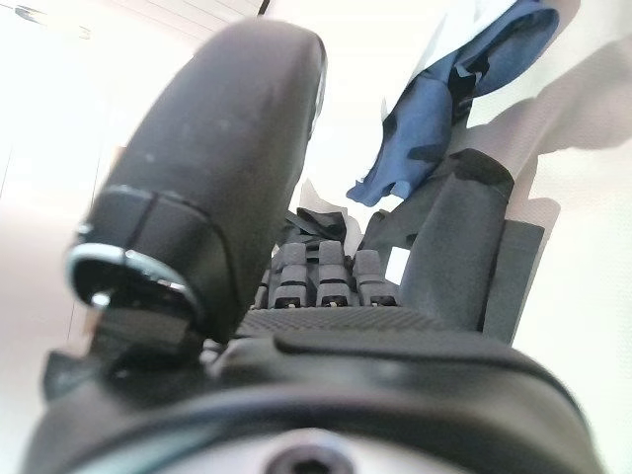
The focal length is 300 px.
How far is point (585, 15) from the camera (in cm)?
25.6
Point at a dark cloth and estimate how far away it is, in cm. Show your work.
Pixel: (437, 98)
Edges: (420, 74), (464, 115)
Span in the image = √((464 - 420)² + (115 - 74)²) = 60 px
Actual span ≈ 6.1 cm
Distance from the camera = focal length × actual span / span in the image = 300 × 6.1 / 60 = 30.5 cm
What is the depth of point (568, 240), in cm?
22.9
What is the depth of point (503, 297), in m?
0.224
